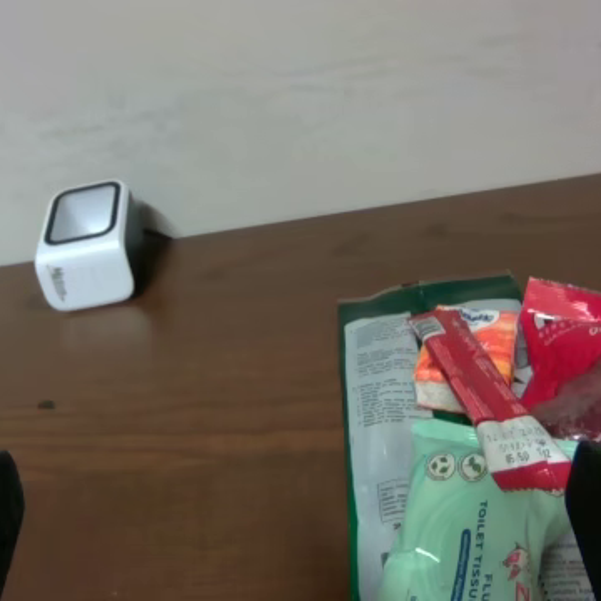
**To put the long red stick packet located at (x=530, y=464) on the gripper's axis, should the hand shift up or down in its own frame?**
down

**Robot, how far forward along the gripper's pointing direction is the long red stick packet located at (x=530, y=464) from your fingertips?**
roughly 95 millimeters

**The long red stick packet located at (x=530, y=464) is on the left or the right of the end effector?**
right

